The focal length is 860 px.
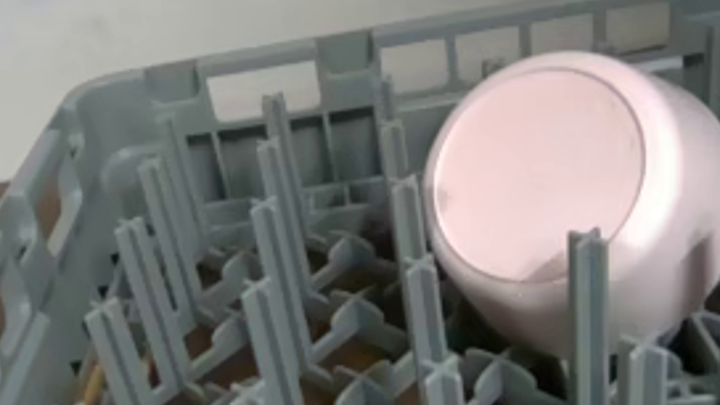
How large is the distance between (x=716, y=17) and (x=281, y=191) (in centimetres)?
24.2

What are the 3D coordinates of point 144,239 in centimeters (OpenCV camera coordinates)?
(-9.2, 1.6, 35.9)

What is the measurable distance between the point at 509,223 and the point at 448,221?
24mm

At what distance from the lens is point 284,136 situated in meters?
0.45

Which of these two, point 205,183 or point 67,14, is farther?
point 67,14

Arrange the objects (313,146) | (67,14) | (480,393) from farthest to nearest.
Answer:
1. (67,14)
2. (313,146)
3. (480,393)

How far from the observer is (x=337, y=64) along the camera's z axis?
0.47 meters

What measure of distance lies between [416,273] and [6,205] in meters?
0.17

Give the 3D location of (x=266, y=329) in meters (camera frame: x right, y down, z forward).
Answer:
(-0.033, 0.044, 0.293)

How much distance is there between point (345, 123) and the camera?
19.16 inches

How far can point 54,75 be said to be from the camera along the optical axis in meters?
0.59

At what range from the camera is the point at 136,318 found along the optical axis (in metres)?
0.38

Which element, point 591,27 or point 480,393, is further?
point 591,27

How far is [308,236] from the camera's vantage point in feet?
1.49

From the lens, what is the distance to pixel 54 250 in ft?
1.25

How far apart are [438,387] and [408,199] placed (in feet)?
0.38

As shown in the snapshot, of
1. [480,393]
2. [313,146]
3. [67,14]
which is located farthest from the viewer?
[67,14]

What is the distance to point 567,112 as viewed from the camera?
321 mm

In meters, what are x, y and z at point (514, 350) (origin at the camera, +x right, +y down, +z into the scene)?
(0.061, 0.059, 0.350)

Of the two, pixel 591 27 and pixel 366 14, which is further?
pixel 366 14

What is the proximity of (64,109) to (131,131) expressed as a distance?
0.153ft

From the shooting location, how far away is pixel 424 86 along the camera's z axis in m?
0.52

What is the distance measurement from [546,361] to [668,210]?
83mm
